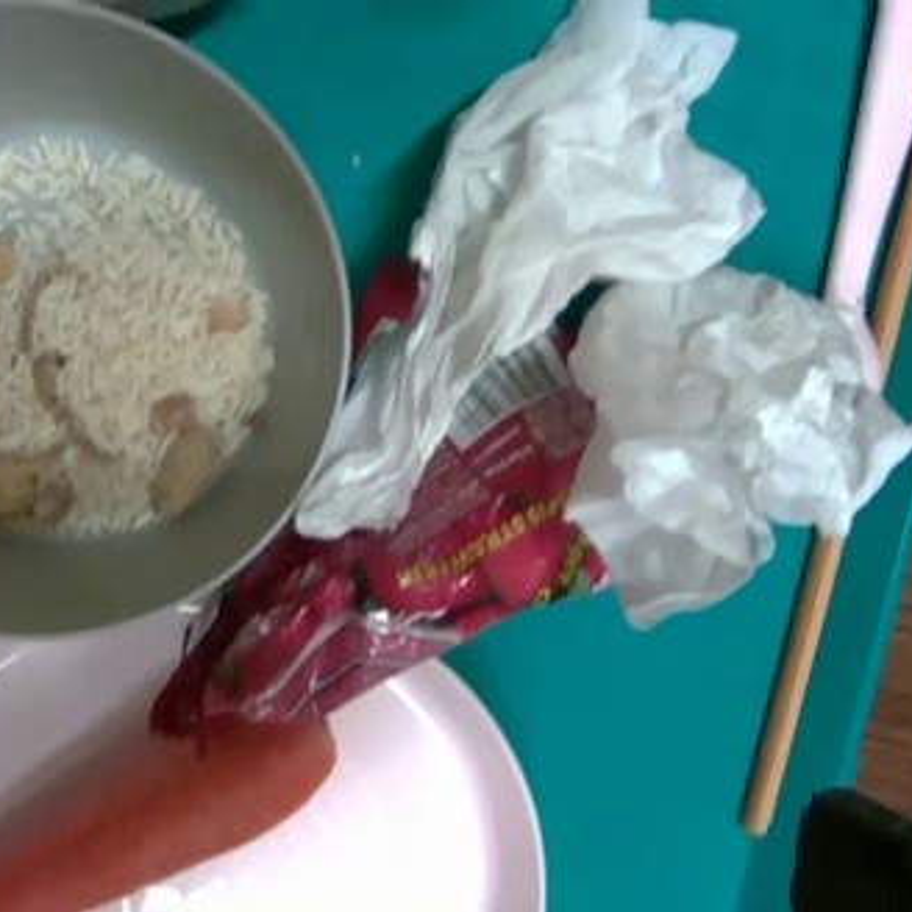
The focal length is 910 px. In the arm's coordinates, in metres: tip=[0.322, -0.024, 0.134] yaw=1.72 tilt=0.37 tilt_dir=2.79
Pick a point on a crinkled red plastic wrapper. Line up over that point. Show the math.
Crinkled red plastic wrapper: at (340, 610)
Going straight down, the gripper lands at: (284, 616)
Offset right in the picture: about 0.011 m
Offset up in the picture: about -0.001 m
Picture right, in the arm's axes = (cos(yaw), sin(yaw)) = (cos(1.72), sin(1.72)) = (-0.149, 0.989)
Picture up, in the arm's axes = (-sin(yaw), cos(yaw)) = (-0.989, -0.149)
Move = offset right * picture right + offset up * picture up = 0.011 * (-0.149, 0.989) + (-0.001) * (-0.989, -0.149) = (-0.001, 0.011) m
Goal = tip + move = (0.322, -0.024) + (-0.001, 0.011) = (0.321, -0.013) m
Distance to move = sqrt((-0.001)^2 + 0.011^2) = 0.011 m
Lined up before the move (within 0.02 m)? 0.011 < 0.02, so yes
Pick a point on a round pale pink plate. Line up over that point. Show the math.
Round pale pink plate: at (376, 905)
Going straight down, the gripper lands at: (284, 616)
Offset right in the picture: about 0.030 m
Offset up in the picture: about -0.097 m
Picture right, in the arm's axes = (cos(yaw), sin(yaw)) = (cos(1.72), sin(1.72)) = (-0.149, 0.989)
Picture up, in the arm's axes = (-sin(yaw), cos(yaw)) = (-0.989, -0.149)
Move = offset right * picture right + offset up * picture up = 0.030 * (-0.149, 0.989) + (-0.097) * (-0.989, -0.149) = (0.091, 0.044) m
Goal = tip + move = (0.322, -0.024) + (0.091, 0.044) = (0.413, 0.020) m
Distance to move = sqrt(0.091^2 + 0.044^2) = 0.101 m
Lined up before the move (within 0.02 m)? 0.101 >= 0.02, so no
